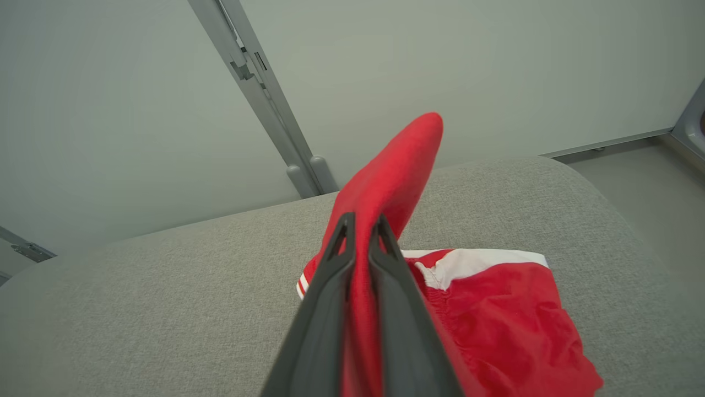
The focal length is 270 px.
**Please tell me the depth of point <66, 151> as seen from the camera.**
55.1 centimeters

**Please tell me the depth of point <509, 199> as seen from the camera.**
31.0 centimeters

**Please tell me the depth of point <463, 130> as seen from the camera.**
57.5 centimeters

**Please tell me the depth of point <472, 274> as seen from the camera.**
22.7 centimeters

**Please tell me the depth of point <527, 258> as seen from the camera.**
23.7 centimeters

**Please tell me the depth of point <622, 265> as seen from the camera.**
23.9 centimeters

